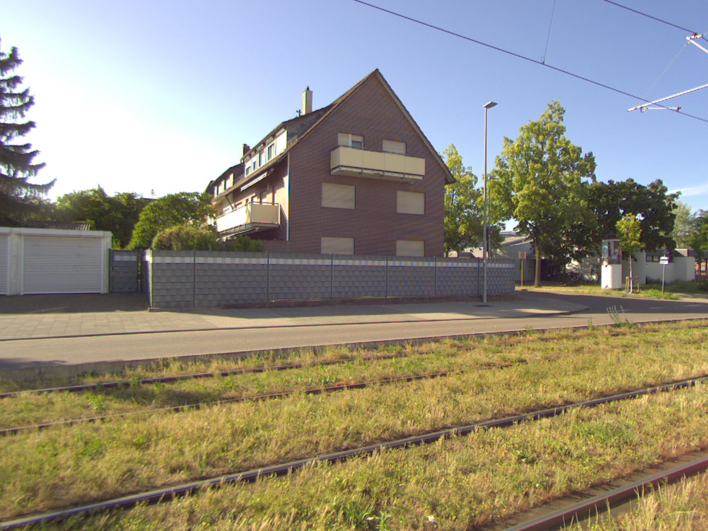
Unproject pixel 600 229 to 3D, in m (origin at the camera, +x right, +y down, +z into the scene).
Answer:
(20.08, -2.83, 38.23)

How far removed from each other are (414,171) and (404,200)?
1895 millimetres

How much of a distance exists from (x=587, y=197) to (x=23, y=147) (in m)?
43.9

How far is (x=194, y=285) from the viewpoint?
1598cm

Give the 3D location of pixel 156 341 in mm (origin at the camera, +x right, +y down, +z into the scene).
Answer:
(-3937, 1446, 9631)

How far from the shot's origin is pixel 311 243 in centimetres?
2490

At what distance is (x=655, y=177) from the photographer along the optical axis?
128ft

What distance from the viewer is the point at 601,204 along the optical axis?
1506 inches

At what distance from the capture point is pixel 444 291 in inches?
825

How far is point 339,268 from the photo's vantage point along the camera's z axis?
731 inches

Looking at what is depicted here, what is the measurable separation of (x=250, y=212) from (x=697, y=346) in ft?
66.7

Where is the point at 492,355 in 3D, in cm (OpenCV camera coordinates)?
(239, 148, 814)

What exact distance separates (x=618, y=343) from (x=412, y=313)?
23.5ft

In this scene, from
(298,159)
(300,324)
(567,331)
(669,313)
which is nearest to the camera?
(567,331)

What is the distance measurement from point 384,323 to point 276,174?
49.4 feet

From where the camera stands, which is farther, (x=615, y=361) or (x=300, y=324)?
(x=300, y=324)

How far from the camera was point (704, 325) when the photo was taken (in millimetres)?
12152

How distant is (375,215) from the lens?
26.5 meters

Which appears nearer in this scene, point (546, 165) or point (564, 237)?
point (546, 165)

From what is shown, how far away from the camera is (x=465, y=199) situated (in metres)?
46.9

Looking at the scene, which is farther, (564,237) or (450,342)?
(564,237)

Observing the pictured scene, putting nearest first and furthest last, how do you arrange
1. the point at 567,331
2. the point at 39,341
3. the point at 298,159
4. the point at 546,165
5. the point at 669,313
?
1. the point at 39,341
2. the point at 567,331
3. the point at 669,313
4. the point at 298,159
5. the point at 546,165

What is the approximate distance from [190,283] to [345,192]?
11.9 metres
